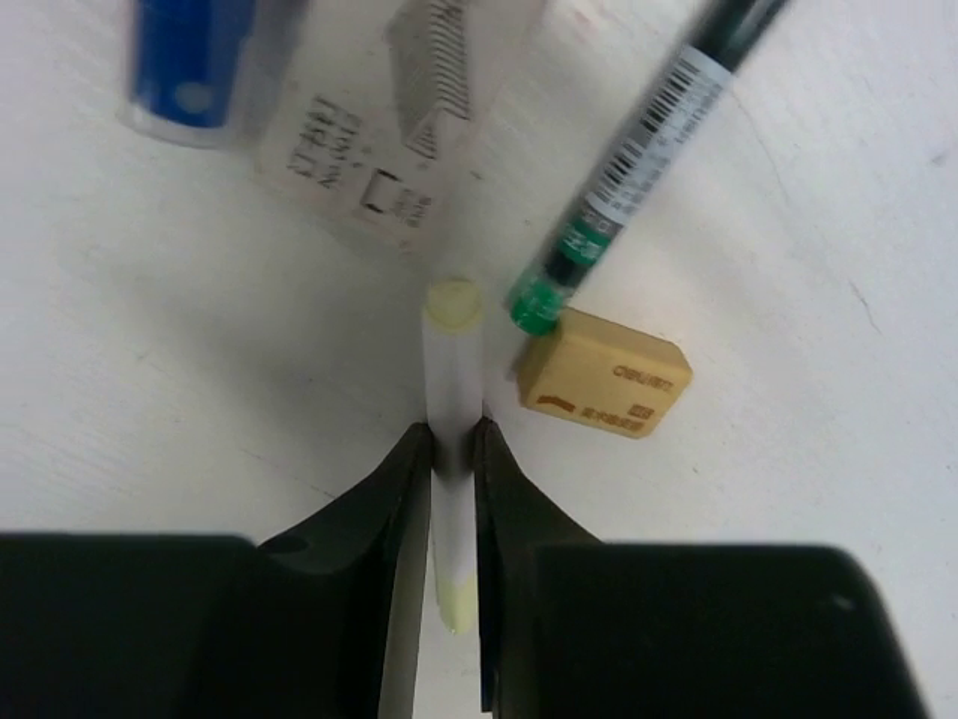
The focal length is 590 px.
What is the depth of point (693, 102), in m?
0.098
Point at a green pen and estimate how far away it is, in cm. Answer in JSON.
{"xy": [729, 29], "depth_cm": 9.3}
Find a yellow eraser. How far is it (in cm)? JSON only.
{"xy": [614, 378], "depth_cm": 12.6}
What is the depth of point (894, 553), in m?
0.192
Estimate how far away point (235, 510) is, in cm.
16.1
